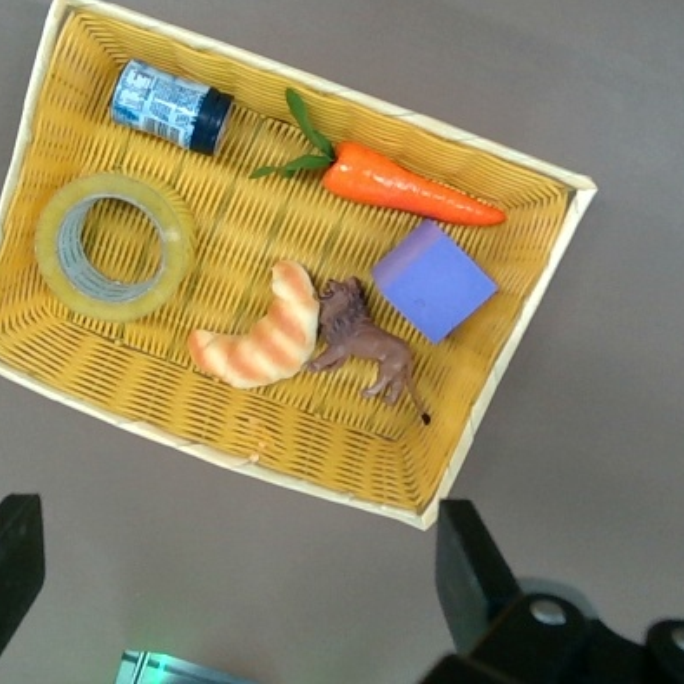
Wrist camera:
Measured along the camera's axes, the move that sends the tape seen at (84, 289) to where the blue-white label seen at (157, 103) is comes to 6.2cm right, 13.1cm up and 3.8cm back.
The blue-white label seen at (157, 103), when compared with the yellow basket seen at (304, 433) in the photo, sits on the left.
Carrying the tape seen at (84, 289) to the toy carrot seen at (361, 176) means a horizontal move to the right in the frame.
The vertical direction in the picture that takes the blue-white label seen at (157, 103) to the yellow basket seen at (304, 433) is down.
